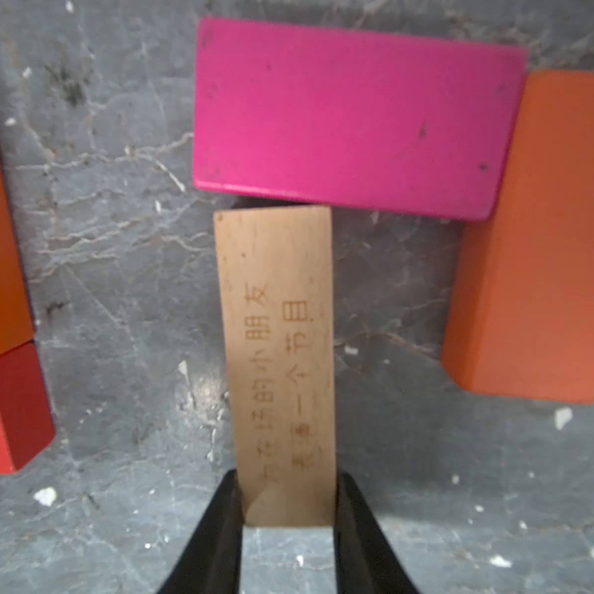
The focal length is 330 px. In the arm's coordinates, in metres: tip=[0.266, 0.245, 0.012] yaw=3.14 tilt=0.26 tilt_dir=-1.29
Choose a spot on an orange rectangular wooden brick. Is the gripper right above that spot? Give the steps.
Orange rectangular wooden brick: at (549, 261)
Spot straight below the gripper: (295, 487)
Offset right in the image ≈ 0.054 m
Offset up in the image ≈ 0.062 m
Image right, in the arm's axes = (cos(yaw), sin(yaw)) = (cos(3.14), sin(3.14)) = (-1.000, 0.002)
Image up, in the arm's axes = (-sin(yaw), cos(yaw)) = (-0.002, -1.000)
Move = offset right × image right + offset up × image up = 0.054 × (-1.000, 0.002) + 0.062 × (-0.002, -1.000) = (-0.054, -0.062) m
New position = tip + move = (0.266, 0.245) + (-0.054, -0.062) = (0.212, 0.183) m
Distance to move = √((-0.054)² + (-0.062)²) = 0.082 m
Lined up (within 0.02 m)? 0.082 ≥ 0.02, so no
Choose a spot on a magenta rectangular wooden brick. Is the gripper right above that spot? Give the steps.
Magenta rectangular wooden brick: at (341, 118)
Spot straight below the gripper: (295, 487)
Offset right in the image ≈ 0.010 m
Offset up in the image ≈ 0.088 m
Image right, in the arm's axes = (cos(yaw), sin(yaw)) = (cos(3.14), sin(3.14)) = (-1.000, 0.002)
Image up, in the arm's axes = (-sin(yaw), cos(yaw)) = (-0.002, -1.000)
Move = offset right × image right + offset up × image up = 0.010 × (-1.000, 0.002) + 0.088 × (-0.002, -1.000) = (-0.010, -0.088) m
New position = tip + move = (0.266, 0.245) + (-0.010, -0.088) = (0.256, 0.157) m
Distance to move = √((-0.010)² + (-0.088)²) = 0.089 m
Lined up (within 0.02 m)? 0.089 ≥ 0.02, so no
